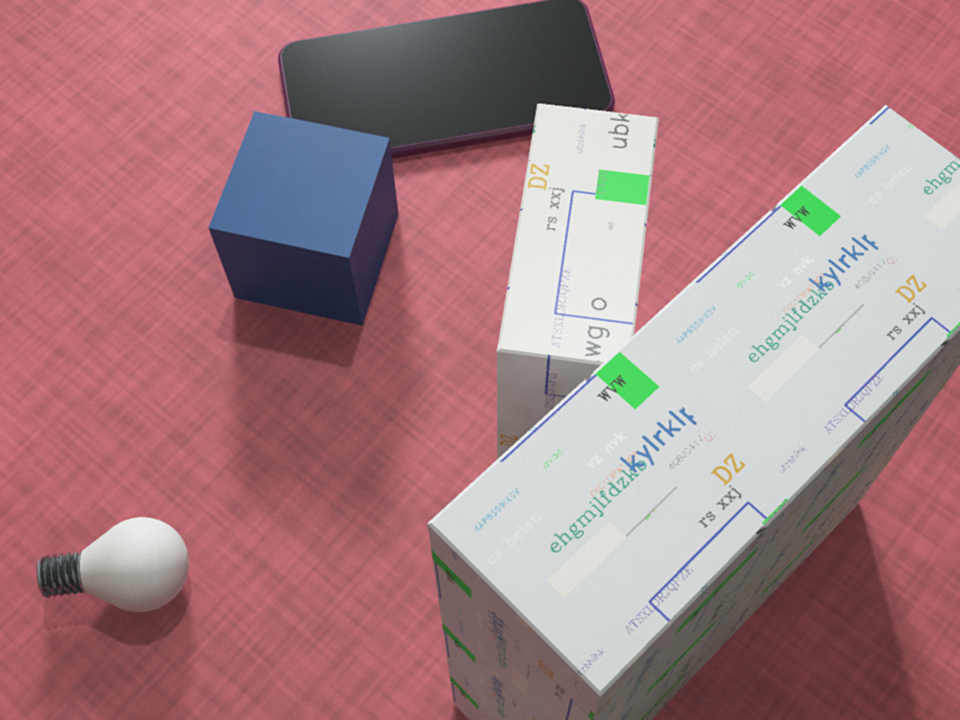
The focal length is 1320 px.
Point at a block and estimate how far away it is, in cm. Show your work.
Location: (306, 217)
Endpoints: (284, 308), (324, 125)
Span in the image = √((324 − 284)² + (308 − 125)²) = 187 px
Actual span ≈ 8.4 cm
Distance = focal length × actual span ÷ span in the image = 1320 × 8.4 ÷ 187 = 59.3 cm
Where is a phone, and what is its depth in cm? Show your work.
Location: (449, 75)
Endpoints: (286, 108), (602, 57)
Span in the image = √((602 − 286)² + (108 − 57)²) = 320 px
Actual span ≈ 15.4 cm
Distance = focal length × actual span ÷ span in the image = 1320 × 15.4 ÷ 320 = 63.5 cm
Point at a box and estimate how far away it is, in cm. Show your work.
Location: (572, 259)
Endpoints: (509, 280), (637, 296)
Span in the image = √((637 − 509)² + (296 − 280)²) = 129 px
Actual span ≈ 3.9 cm
Distance = focal length × actual span ÷ span in the image = 1320 × 3.9 ÷ 129 = 39.9 cm
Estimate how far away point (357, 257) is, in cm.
54.8
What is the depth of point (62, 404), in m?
0.57
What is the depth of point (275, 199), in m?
0.55
